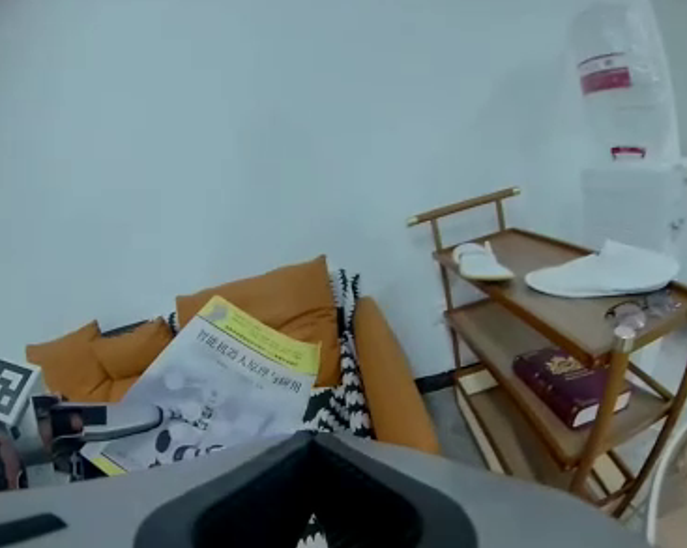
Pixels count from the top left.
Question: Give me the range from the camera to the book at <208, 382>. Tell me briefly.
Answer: About 29.1 centimetres from the camera.

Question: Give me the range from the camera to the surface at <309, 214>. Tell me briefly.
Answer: About 93.4 centimetres from the camera.

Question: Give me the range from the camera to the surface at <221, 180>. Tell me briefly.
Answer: About 87.2 centimetres from the camera.

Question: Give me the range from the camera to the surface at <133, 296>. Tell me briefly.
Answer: About 92.8 centimetres from the camera.

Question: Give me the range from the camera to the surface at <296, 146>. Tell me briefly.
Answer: About 87.4 centimetres from the camera.

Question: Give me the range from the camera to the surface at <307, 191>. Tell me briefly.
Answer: About 91.5 centimetres from the camera.

